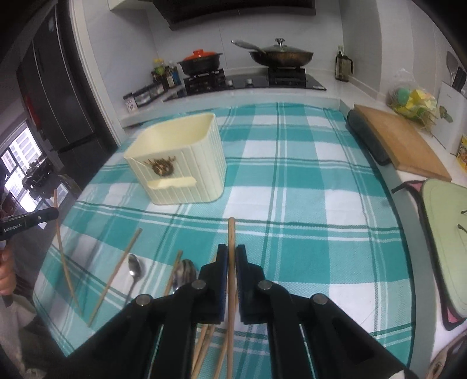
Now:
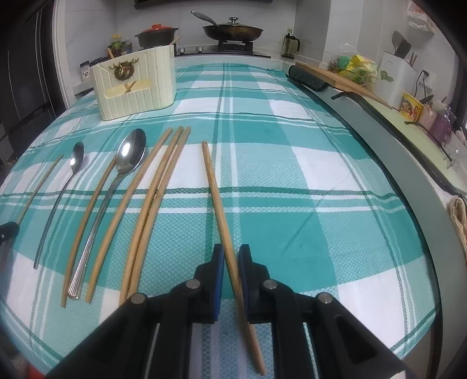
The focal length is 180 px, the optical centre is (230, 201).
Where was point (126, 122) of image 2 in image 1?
[176, 218]
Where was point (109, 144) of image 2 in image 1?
[162, 252]
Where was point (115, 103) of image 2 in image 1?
[161, 193]
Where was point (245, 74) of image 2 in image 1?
[301, 123]
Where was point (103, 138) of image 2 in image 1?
[156, 241]
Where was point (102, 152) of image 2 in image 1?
[157, 262]
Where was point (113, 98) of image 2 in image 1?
[157, 189]
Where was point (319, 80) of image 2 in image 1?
[381, 147]
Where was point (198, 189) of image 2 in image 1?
[239, 332]
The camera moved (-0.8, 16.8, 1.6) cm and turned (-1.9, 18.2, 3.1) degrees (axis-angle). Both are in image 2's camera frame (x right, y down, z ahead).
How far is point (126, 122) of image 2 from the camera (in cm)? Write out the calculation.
Match in image 1: (176, 218)
Lens distortion: too large to triangulate
Depth by eye ≈ 25.2 cm
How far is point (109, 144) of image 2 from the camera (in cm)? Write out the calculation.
Match in image 1: (162, 252)
Lens distortion: too large to triangulate
Depth by eye ≈ 20.9 cm
